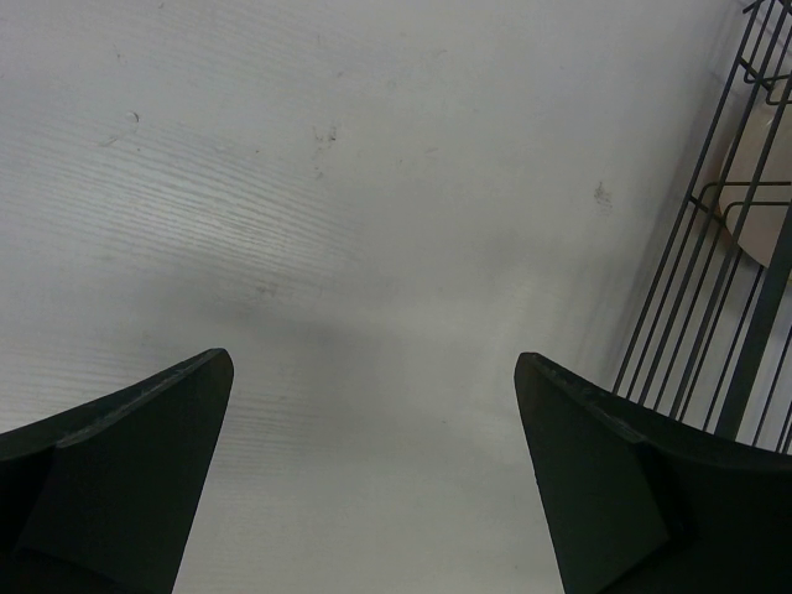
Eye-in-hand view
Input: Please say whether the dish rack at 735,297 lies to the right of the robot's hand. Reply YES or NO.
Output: YES
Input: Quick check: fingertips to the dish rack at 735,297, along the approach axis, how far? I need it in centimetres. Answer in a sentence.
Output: Depth-wise, along the approach, the dish rack at 735,297 lies in front of the fingers by 17.1 centimetres.
